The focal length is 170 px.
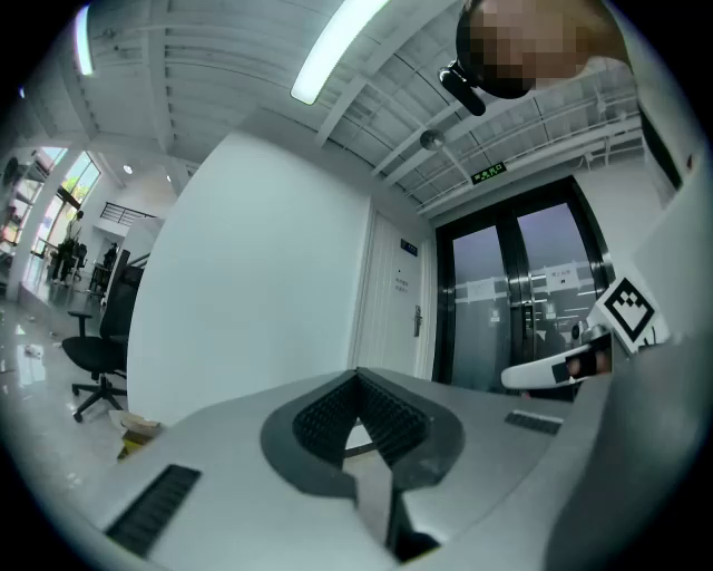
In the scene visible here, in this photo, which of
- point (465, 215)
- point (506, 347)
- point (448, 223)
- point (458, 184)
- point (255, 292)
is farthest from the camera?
point (448, 223)

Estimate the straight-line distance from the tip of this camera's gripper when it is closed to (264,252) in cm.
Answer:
109.8

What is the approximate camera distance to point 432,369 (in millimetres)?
1736

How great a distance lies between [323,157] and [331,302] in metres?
1.328

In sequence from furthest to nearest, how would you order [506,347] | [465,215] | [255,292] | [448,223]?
[448,223] > [465,215] > [506,347] > [255,292]

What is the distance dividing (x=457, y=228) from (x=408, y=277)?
1103 mm

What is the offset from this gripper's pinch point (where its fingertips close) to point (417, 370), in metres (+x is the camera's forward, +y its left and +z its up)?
(1.523, -0.638, -0.861)

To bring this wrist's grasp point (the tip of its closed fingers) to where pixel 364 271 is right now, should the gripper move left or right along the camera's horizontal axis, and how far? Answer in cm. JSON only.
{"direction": "right", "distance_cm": 5.9}

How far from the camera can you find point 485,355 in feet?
4.777

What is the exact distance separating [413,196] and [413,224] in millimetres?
424

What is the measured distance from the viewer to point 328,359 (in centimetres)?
112.9

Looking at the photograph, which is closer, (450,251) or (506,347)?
(506,347)

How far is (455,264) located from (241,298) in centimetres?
226.1

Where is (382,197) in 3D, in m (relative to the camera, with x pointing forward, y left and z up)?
(1.677, -0.277, 0.944)

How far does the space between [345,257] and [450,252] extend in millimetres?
1524

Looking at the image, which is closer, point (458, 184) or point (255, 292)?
point (255, 292)

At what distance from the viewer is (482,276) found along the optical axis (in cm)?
168.2

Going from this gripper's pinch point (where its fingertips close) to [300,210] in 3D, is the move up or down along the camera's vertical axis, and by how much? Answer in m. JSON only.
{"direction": "up", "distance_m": 0.617}

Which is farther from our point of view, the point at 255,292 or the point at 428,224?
the point at 428,224

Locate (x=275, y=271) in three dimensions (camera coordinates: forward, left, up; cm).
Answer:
(101.7, 52.2, 9.1)

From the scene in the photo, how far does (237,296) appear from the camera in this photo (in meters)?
0.874

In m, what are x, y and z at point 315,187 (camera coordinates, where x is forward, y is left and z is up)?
(1.251, 0.338, 0.806)

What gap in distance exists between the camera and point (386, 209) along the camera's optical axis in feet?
5.525

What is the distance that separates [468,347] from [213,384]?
2.268m

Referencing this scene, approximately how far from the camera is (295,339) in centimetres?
103.0

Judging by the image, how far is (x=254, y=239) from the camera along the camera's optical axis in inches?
37.84

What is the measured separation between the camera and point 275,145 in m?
1.081
